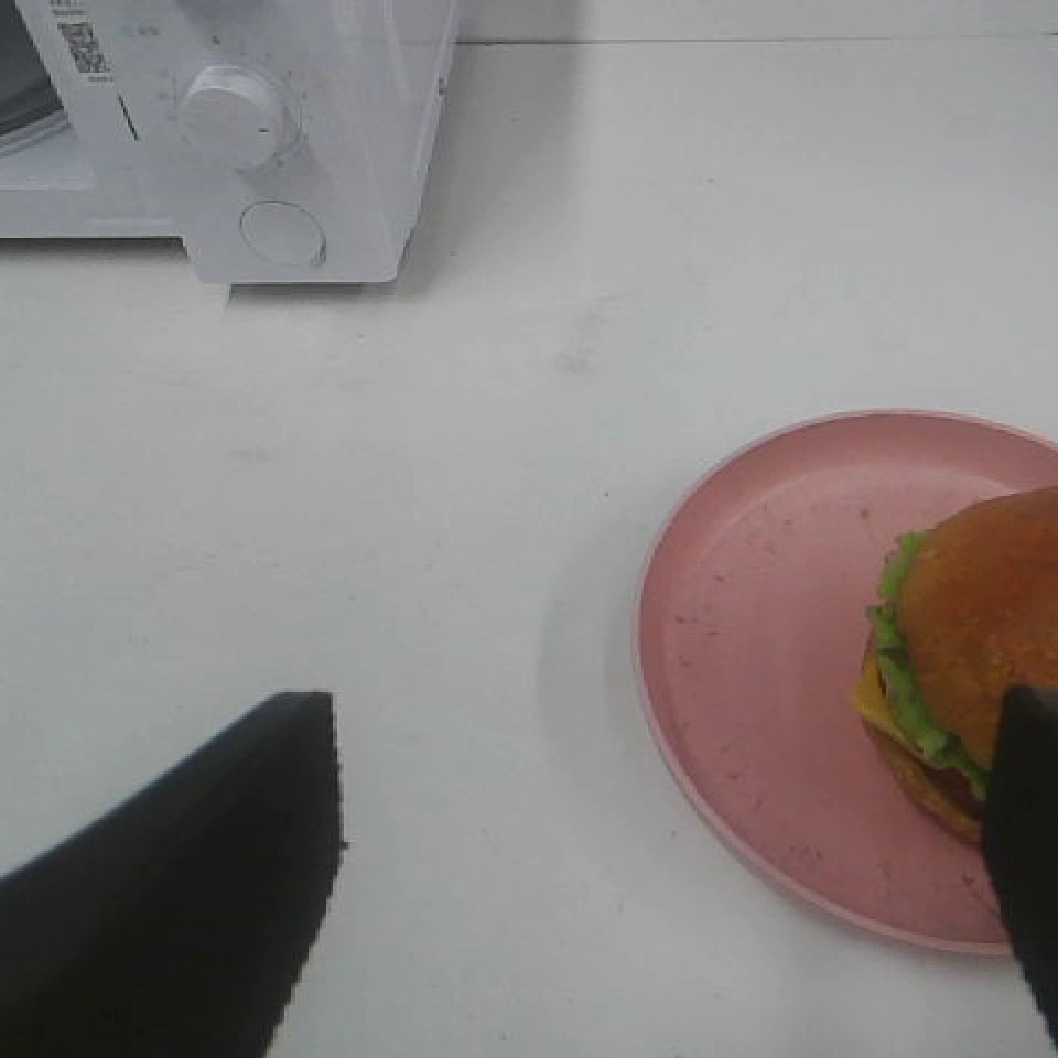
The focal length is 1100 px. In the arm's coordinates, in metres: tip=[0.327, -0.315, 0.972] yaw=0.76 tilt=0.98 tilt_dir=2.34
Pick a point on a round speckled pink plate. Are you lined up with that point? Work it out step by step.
Round speckled pink plate: at (763, 642)
Where the gripper would land if it went straight down: below the picture
Gap right in the picture ≈ 0.041 m
Gap up in the picture ≈ 0.140 m
Picture right, in the arm's axes = (cos(yaw), sin(yaw)) = (cos(0.76), sin(0.76)) = (0.725, 0.689)
Picture up, in the arm's axes = (-sin(yaw), cos(yaw)) = (-0.689, 0.725)
Move = gap right * picture right + gap up * picture up = 0.041 * (0.725, 0.689) + 0.140 * (-0.689, 0.725) = (-0.067, 0.130) m
Goal = tip + move = (0.327, -0.315) + (-0.067, 0.130) = (0.260, -0.185) m
Distance to move = sqrt((-0.067)^2 + 0.130^2) = 0.146 m
Lined up (within 0.02 m)? 0.146 >= 0.02, so no
